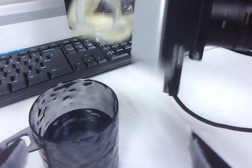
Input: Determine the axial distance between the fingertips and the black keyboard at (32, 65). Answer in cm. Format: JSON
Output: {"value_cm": 25.2}
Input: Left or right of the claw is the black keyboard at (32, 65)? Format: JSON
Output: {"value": "left"}
